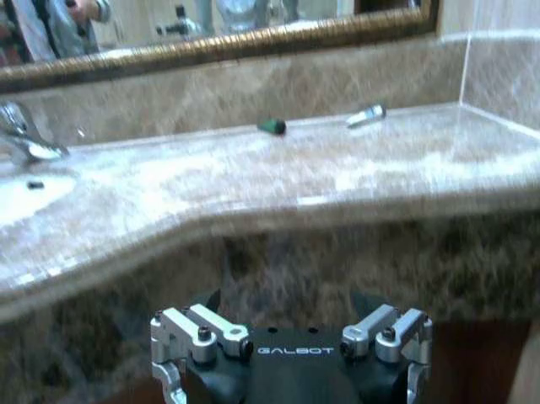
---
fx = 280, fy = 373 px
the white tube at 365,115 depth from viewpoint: 65.0 cm
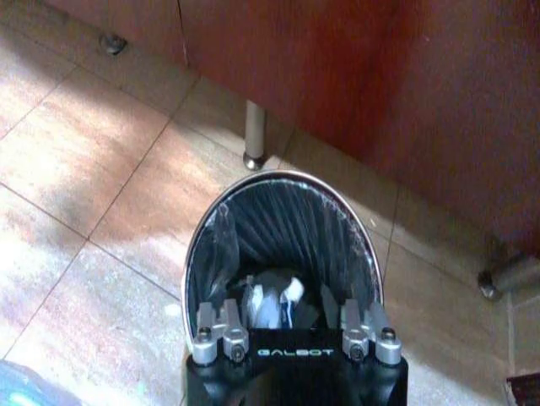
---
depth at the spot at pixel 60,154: 71.3 cm
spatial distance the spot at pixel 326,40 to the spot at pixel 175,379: 55.2 cm
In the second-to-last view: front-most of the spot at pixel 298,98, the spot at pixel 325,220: the spot at pixel 325,220
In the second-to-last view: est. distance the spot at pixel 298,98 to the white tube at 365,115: 16.2 cm
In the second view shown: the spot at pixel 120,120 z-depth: 76.9 cm
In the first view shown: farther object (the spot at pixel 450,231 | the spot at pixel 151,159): the spot at pixel 151,159
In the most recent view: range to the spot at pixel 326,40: 40.4 cm
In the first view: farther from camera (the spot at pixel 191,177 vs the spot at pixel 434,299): the spot at pixel 191,177
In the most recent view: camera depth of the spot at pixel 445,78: 36.1 cm
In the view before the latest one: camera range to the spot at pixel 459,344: 49.5 cm
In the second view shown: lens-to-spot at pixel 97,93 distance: 79.0 cm
